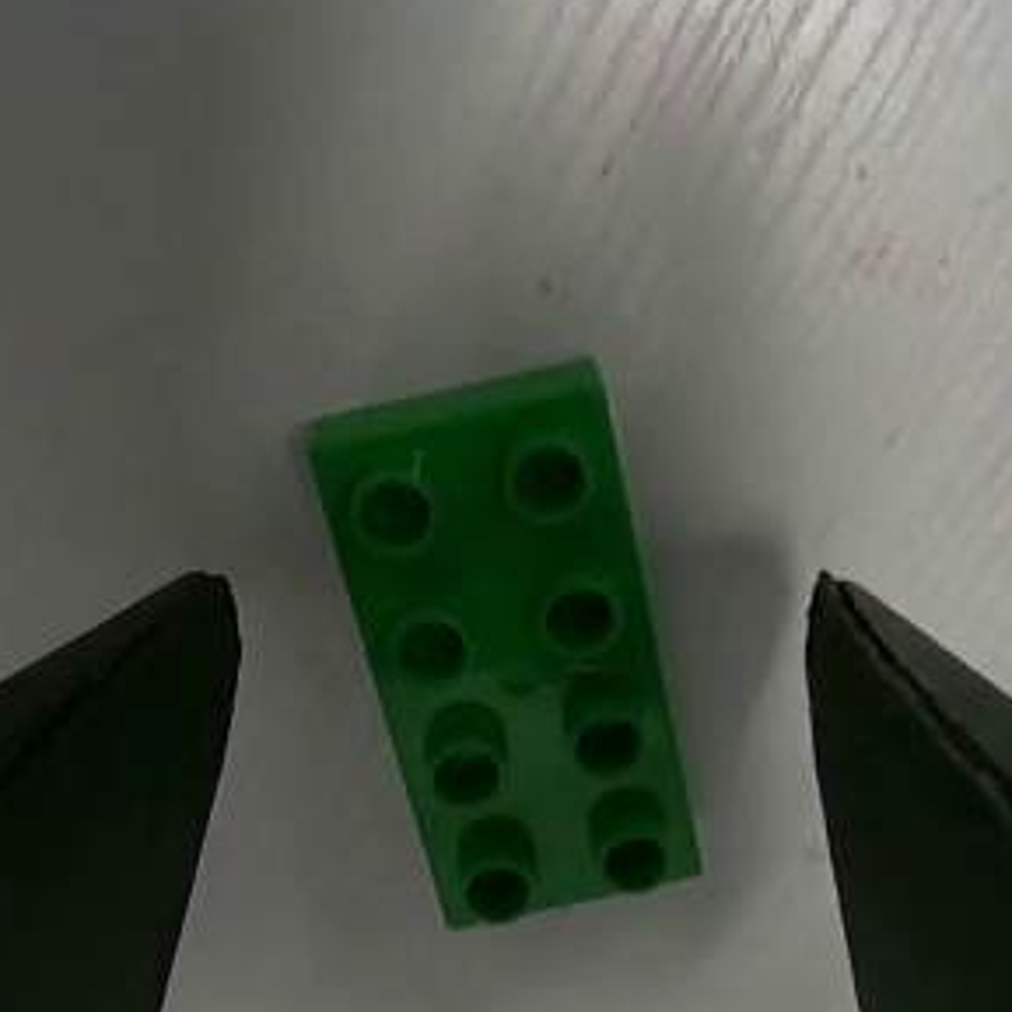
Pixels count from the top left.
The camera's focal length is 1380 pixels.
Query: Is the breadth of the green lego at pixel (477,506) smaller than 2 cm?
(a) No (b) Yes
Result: a
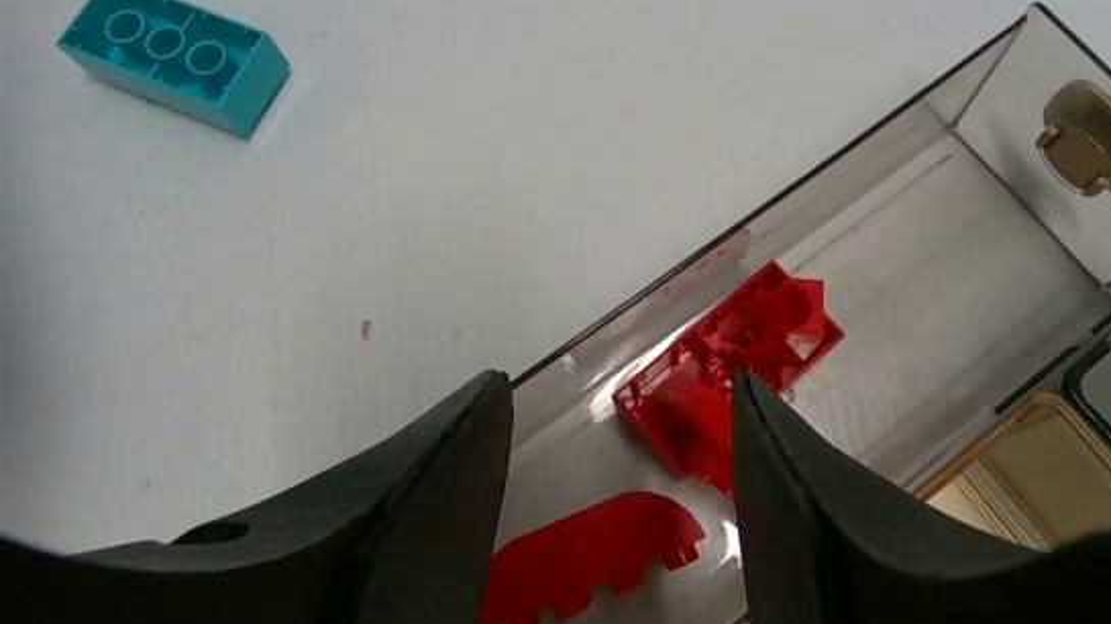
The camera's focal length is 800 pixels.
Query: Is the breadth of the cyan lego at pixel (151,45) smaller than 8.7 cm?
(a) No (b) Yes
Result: b
